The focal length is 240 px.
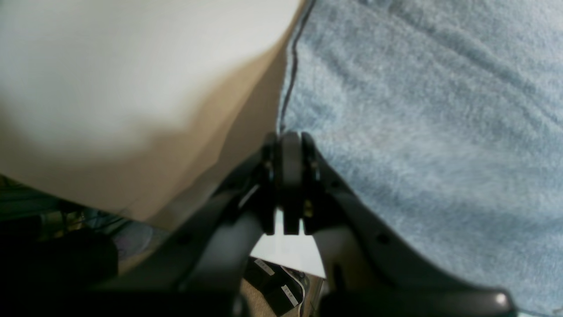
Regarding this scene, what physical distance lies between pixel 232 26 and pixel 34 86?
12.6cm

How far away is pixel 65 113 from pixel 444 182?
27.0 cm

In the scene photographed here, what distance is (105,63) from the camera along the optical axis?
14.8 cm

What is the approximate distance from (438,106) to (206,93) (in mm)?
186

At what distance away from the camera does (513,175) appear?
0.666ft

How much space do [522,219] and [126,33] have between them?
331 mm

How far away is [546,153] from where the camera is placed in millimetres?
207

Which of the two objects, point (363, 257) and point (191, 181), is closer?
point (363, 257)

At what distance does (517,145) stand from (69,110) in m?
0.342

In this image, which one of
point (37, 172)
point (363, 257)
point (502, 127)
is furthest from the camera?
point (502, 127)

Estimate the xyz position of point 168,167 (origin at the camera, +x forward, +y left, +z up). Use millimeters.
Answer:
(154, 76, -4)

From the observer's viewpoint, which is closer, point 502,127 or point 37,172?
point 37,172

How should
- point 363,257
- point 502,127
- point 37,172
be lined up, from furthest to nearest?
point 502,127
point 37,172
point 363,257

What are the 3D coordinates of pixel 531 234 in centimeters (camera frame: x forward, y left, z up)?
(20.1, -21.0, -6.3)

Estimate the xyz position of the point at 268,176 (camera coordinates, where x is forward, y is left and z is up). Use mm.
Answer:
(98, 7, -6)

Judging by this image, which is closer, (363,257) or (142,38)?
(363,257)

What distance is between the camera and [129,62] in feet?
0.494

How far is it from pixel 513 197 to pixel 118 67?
0.314m

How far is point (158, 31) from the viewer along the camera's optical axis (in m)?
0.155

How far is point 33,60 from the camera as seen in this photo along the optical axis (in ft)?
0.462

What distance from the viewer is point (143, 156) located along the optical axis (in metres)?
0.151

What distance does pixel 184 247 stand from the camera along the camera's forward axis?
0.061 metres

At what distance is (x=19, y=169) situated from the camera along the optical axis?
13.8cm
